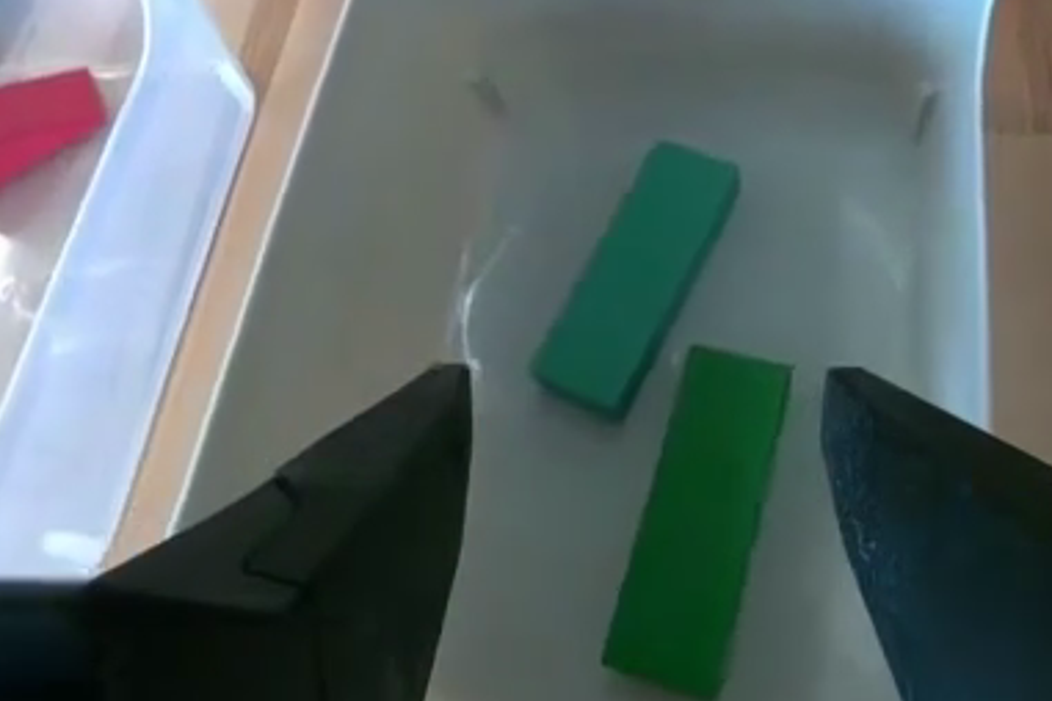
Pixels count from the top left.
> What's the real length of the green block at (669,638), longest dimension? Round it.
0.08 meters.
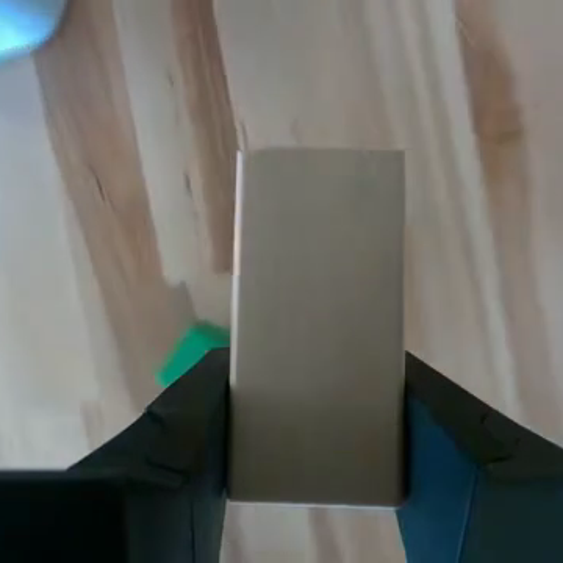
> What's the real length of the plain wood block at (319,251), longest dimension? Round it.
0.06 meters.
